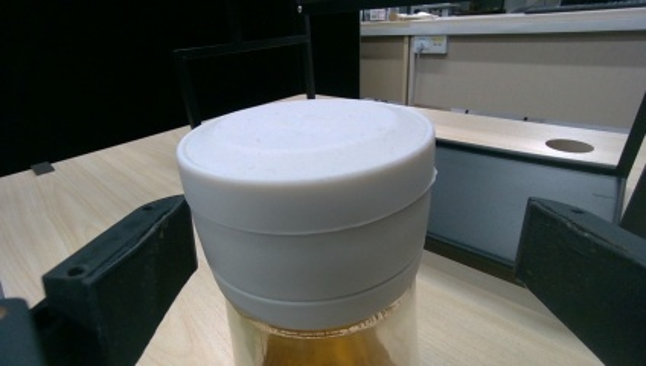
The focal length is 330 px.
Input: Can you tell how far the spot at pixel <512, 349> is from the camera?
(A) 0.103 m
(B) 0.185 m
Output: (B) 0.185 m
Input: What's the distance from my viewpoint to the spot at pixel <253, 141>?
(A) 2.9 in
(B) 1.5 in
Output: (A) 2.9 in
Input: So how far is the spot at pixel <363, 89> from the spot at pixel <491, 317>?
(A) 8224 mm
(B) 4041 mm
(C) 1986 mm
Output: (C) 1986 mm
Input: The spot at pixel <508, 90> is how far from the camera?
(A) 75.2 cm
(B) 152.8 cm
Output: (B) 152.8 cm
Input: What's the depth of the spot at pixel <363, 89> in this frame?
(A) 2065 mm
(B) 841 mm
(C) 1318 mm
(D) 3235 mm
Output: (A) 2065 mm
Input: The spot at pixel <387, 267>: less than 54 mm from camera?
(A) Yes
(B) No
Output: (B) No
